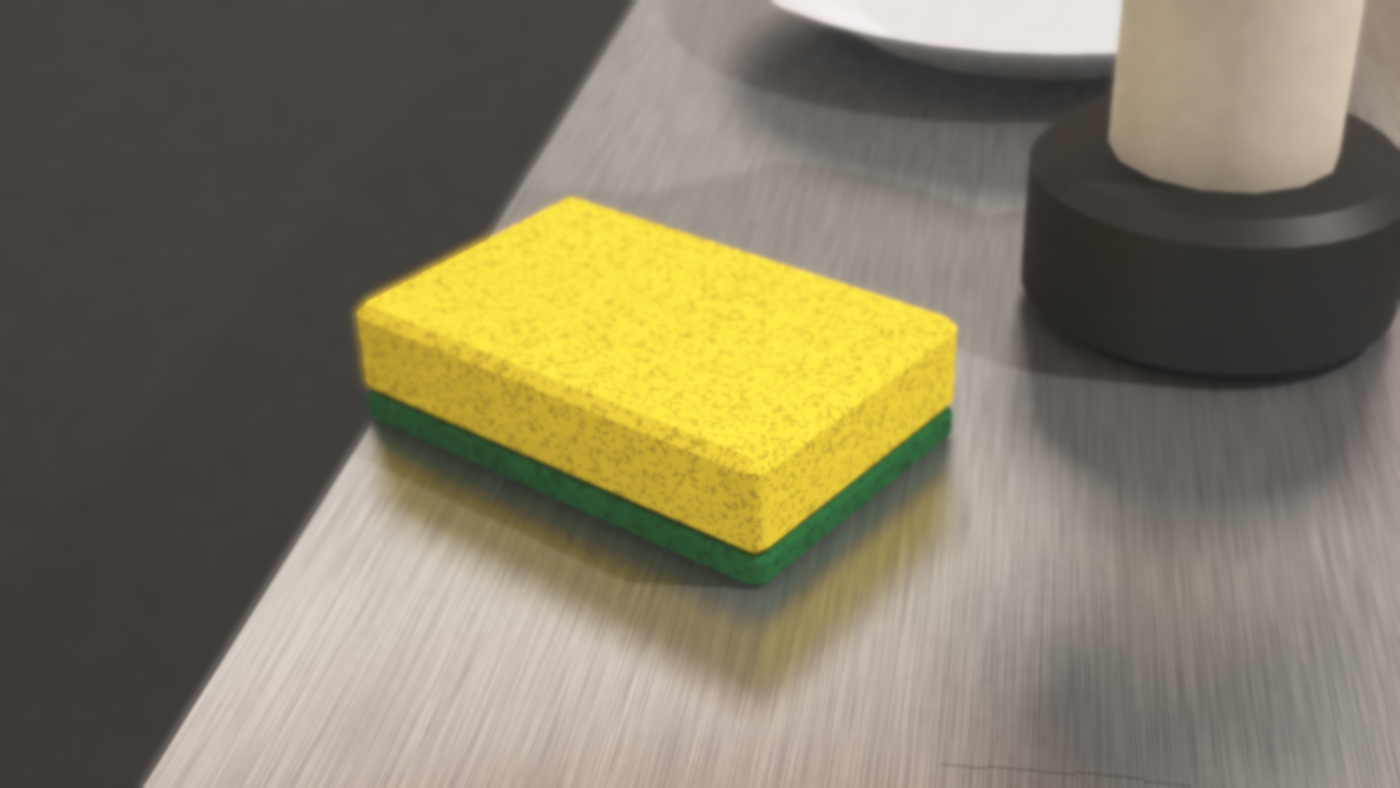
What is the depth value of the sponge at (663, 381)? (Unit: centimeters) Close to 31.0 cm.
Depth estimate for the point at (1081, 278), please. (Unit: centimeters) About 35.5 cm from the camera.
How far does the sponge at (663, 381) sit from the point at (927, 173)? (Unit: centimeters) My estimate is 15.6 cm.
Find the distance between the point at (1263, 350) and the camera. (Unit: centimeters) 34.5 cm.
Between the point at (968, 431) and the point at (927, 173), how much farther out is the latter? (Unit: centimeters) Just about 10.3 cm.
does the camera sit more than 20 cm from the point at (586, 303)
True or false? True
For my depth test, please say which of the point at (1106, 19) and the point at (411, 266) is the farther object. The point at (411, 266) lies farther out.
